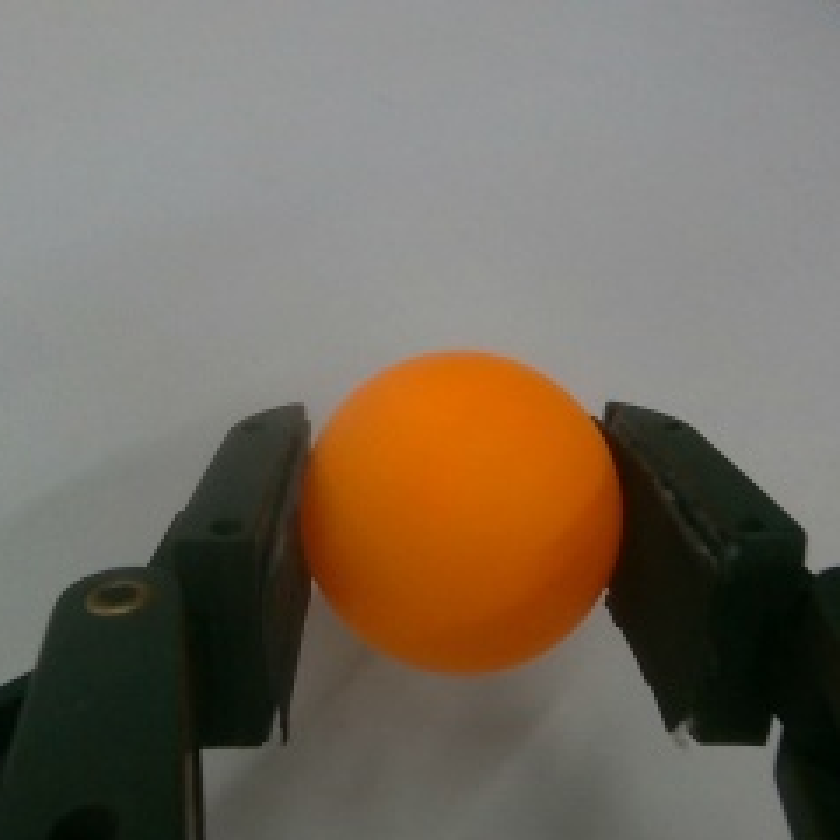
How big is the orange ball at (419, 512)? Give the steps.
Physical span ≈ 3.3 cm
Edge pixels: (302, 512), (621, 512)
Apparent span = 621 - 302 = 319 px
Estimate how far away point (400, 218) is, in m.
0.186
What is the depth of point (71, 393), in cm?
14.1
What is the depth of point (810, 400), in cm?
17.8
